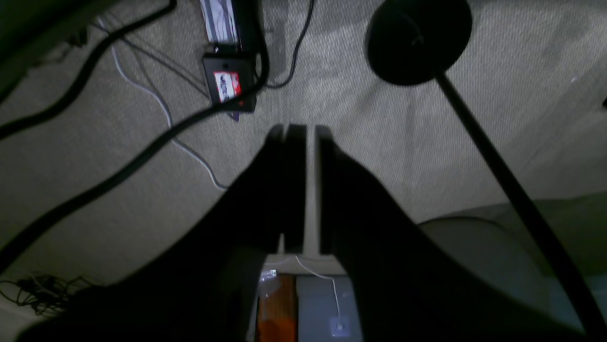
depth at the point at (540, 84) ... 63.8 centimetres
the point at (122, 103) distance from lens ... 66.9 centimetres
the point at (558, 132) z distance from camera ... 72.7 centimetres
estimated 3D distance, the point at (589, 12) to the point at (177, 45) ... 78.2 centimetres
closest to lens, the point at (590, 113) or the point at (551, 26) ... the point at (551, 26)
